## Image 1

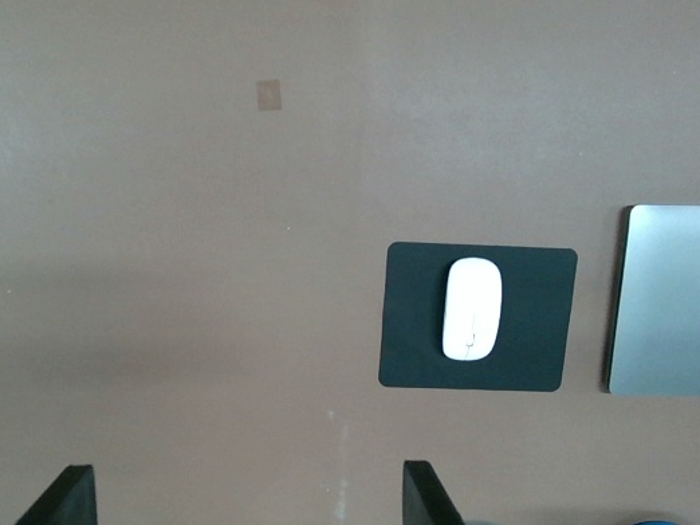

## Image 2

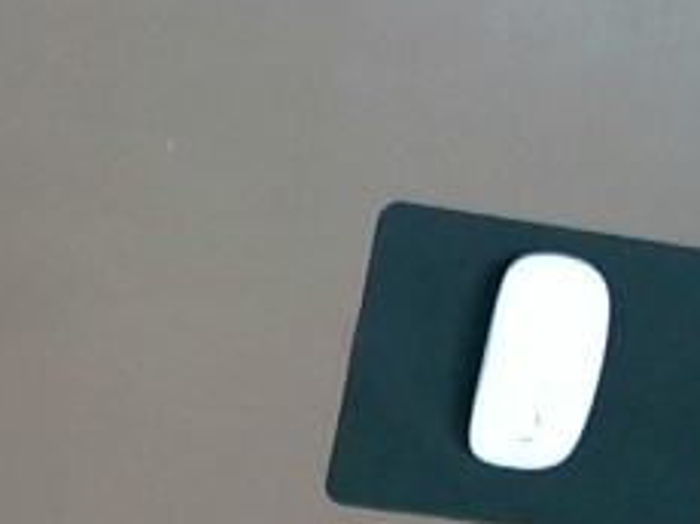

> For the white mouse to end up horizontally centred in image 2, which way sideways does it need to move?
left
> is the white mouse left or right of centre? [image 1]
right
